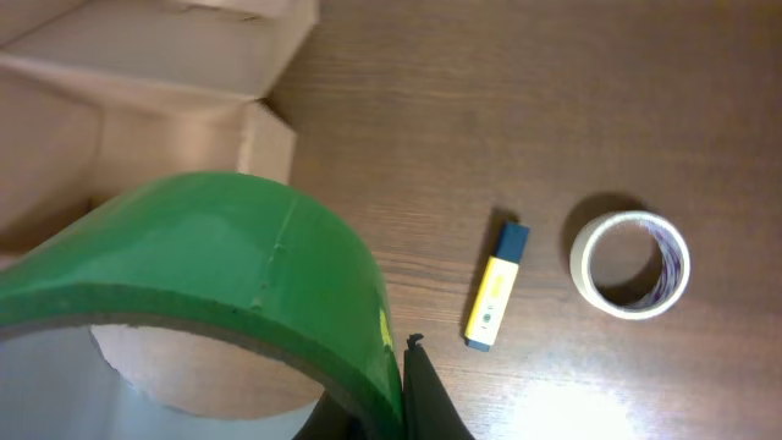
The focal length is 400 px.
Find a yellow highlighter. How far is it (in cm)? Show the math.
Location: (495, 289)
Edge pixels: (476, 347), (516, 224)
Apparent size = sqrt((516 - 476)^2 + (347 - 224)^2) = 129 px
True size: about 11.4 cm
Distance from the camera = focal length * true size / apparent size = 400 * 11.4 / 129 = 35.3 cm
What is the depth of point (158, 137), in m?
0.371
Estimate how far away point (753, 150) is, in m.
0.352
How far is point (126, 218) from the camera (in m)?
0.071
